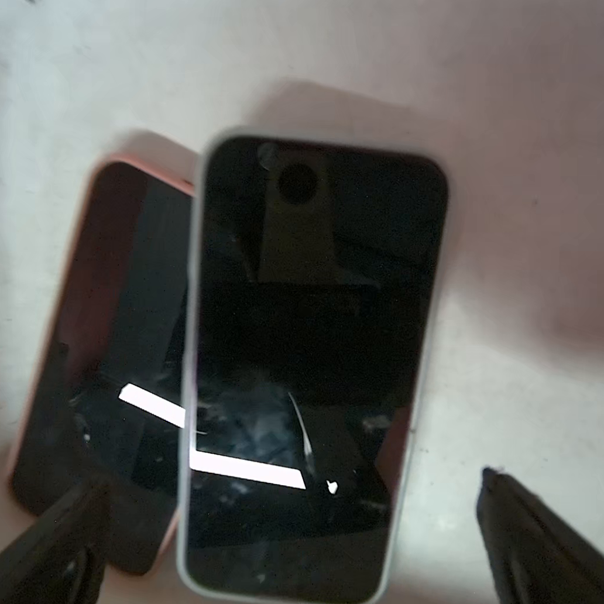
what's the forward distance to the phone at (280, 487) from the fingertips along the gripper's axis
1.3 inches more.
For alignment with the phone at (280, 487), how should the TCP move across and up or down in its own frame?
Shift 0.2 inches to the left and 1.4 inches down.
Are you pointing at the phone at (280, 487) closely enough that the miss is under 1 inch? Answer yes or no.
No
